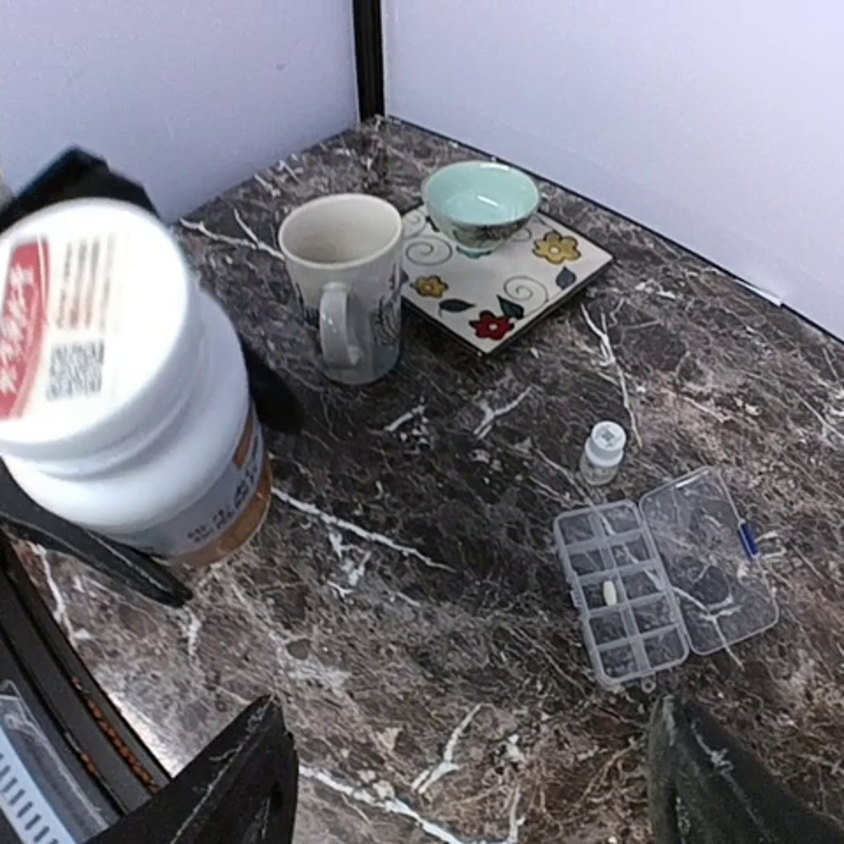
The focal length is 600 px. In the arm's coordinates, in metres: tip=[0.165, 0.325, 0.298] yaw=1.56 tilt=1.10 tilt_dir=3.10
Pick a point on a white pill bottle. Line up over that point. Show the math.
White pill bottle: pixel (90, 361)
Spot straight below the gripper: (447, 792)
Error right in the image ≈ -0.052 m
Error up in the image ≈ 0.032 m
Image right, in the arm's axes = (cos(yaw), sin(yaw)) = (cos(1.56), sin(1.56)) = (0.011, 1.000)
Image up, in the arm's axes = (-sin(yaw), cos(yaw)) = (-1.000, 0.011)
Move = error right × image right + error up × image up = -0.052 × (0.011, 1.000) + 0.032 × (-1.000, 0.011) = (-0.033, -0.052) m
Goal = tip + move = (0.165, 0.325) + (-0.033, -0.052) = (0.132, 0.273) m
Distance to move = √((-0.033)² + (-0.052)²) = 0.062 m
Lined up before moving (within 0.02 m)? 0.062 ≥ 0.02, so no
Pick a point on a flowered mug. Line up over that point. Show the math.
Flowered mug: pixel (340, 241)
Spot straight below the gripper: (447, 792)
Error right in the image ≈ -0.096 m
Error up in the image ≈ 0.376 m
Image right, in the arm's axes = (cos(yaw), sin(yaw)) = (cos(1.56), sin(1.56)) = (0.011, 1.000)
Image up, in the arm's axes = (-sin(yaw), cos(yaw)) = (-1.000, 0.011)
Move = error right × image right + error up × image up = -0.096 × (0.011, 1.000) + 0.376 × (-1.000, 0.011) = (-0.377, -0.092) m
Goal = tip + move = (0.165, 0.325) + (-0.377, -0.092) = (-0.212, 0.233) m
Distance to move = √((-0.377)² + (-0.092)²) = 0.388 m
Lined up before moving (within 0.02 m)? 0.388 ≥ 0.02, so no
